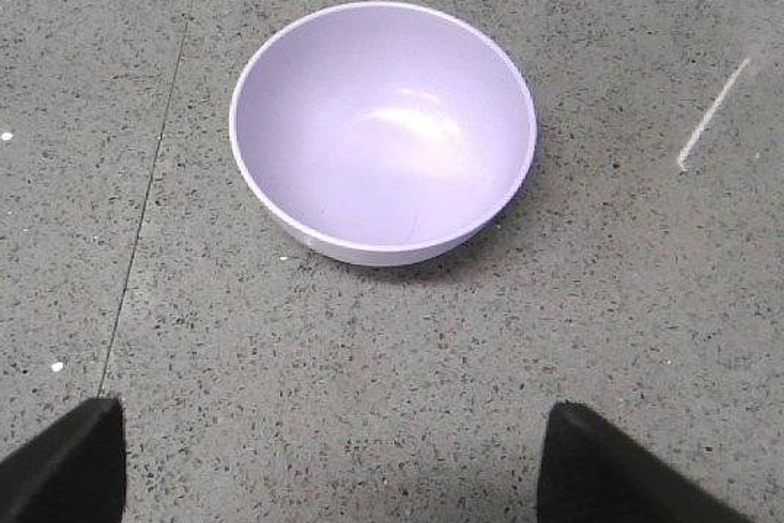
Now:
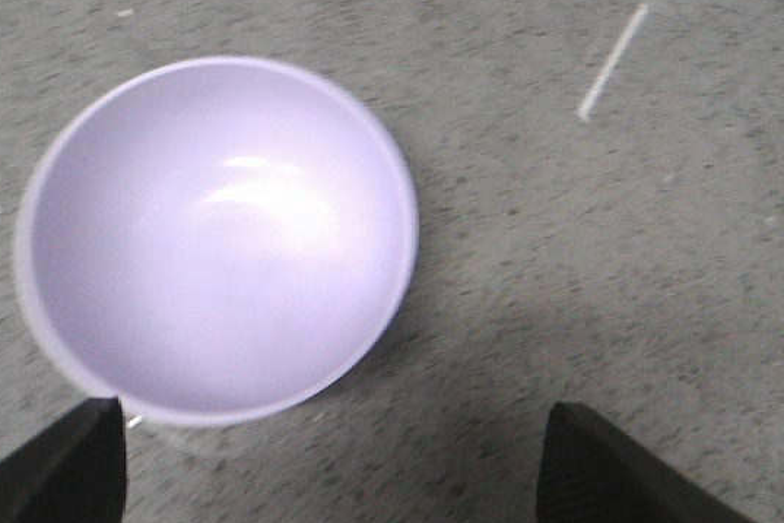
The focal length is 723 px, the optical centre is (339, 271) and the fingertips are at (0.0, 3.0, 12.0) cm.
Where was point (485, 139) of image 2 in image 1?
[594, 107]
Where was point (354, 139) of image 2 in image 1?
[502, 85]
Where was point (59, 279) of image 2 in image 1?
[252, 146]
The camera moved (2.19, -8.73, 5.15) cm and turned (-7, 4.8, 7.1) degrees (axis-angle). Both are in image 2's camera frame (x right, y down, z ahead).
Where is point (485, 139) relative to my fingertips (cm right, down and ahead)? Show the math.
Match in image 1: (594, 107)
Lens distortion: small
Without the rotation = (594, 107) rotated by (7, -4.8, -7.1) degrees = (508, -11)
Parallax in y = -11 - 139 = -150 px
Pixels from centre = -11 - 271 = -282 px
Depth = (focal length * move down - pixels from centre * move ahead) / parallax = (723 * (-8.73) - (-282) * 5.15) / (-150) = (-6311.79 - (-1452.3)) / (-150) = -4859.49 / (-150) = 32.4 cm
Right of the camera = (x - centre x) * depth / focal length = (485 - 339) * 32.4 / 723 = 6.5 cm
Down from the camera = (y - centre y) * depth / focal length = (139 - 271) * 32.4 / 723 = -5.9 cm
From the fingertips = (right, down, depth) - fingertips = (6.5, -5.9, 32.4) - (0.0, 3.0, 12.0) = (6.5, -8.9, 20.4) cm
Between the fingers? no
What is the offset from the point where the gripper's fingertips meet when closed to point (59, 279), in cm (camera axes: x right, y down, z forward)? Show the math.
Match in image 1: (252, 146)
Lens distortion: small
Without the rotation = (252, 146) rotated by (7, -4.8, -7.1) degrees = (165, 66)
Parallax in y = 66 - 279 = -213 px
Pixels from centre = 66 - 271 = -205 px
Depth = (focal length * move down - pixels from centre * move ahead) / parallax = (723 * (-8.73) - (-205) * 5.15) / (-213) = (-6311.79 - (-1055.75)) / (-213) = -5256.04 / (-213) = 24.7 cm
Right of the camera = (x - centre x) * depth / focal length = (59 - 339) * 24.7 / 723 = -9.6 cm
Down from the camera = (y - centre y) * depth / focal length = (279 - 271) * 24.7 / 723 = 0.3 cm
From the fingertips = (right, down, depth) - fingertips = (-9.6, 0.3, 24.7) - (0.0, 3.0, 12.0) = (-9.6, -2.7, 12.7) cm
Between the fingers? no
